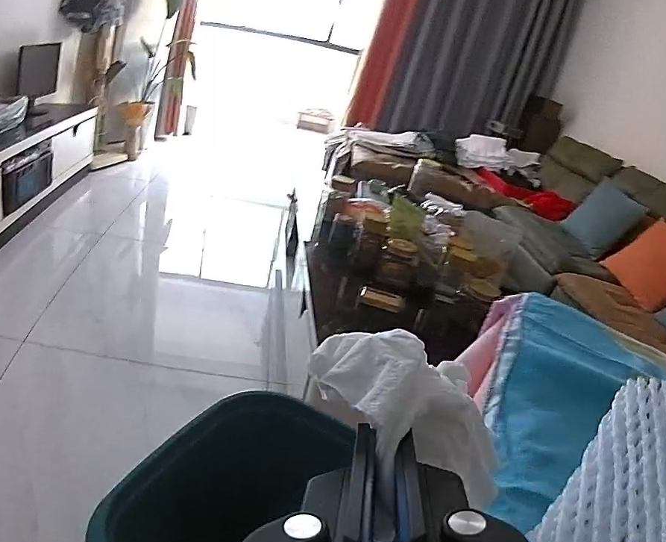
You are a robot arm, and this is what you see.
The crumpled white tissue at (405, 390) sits 10.4 cm from the camera.
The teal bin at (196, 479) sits 27.5 cm from the camera.
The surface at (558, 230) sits 214.1 cm from the camera.
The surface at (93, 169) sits 242.5 cm from the camera.
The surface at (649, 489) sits 12.5 cm from the camera.
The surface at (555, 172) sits 270.4 cm from the camera.
